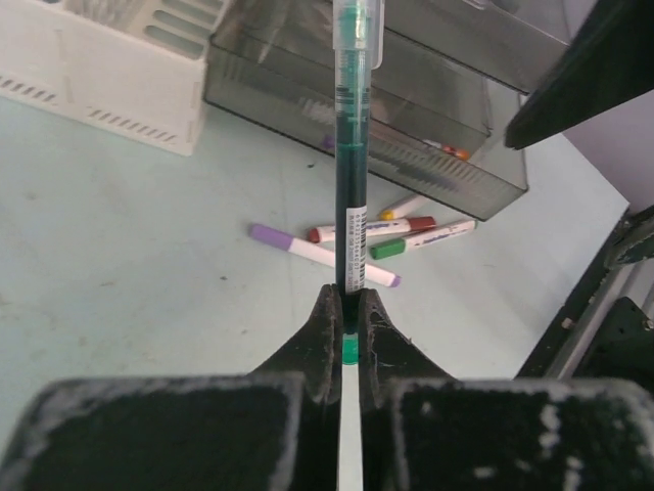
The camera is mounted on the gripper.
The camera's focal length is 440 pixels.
Would you say the green marker at (353, 154) sits under 30 centimetres away from the camera? Reply YES or NO. YES
How far away does the point at (240, 269) sit from the point where this was shot? A rough figure will do. around 32 centimetres
Would you say the point at (147, 74) lies more than 16 centimetres from where the camera is? Reply YES or NO. YES
how far the green marker at (353, 154) from the point at (89, 169)
A rough figure will do. around 26 centimetres
how far between the point at (240, 269) and the point at (454, 308)
A rough figure will do. around 18 centimetres
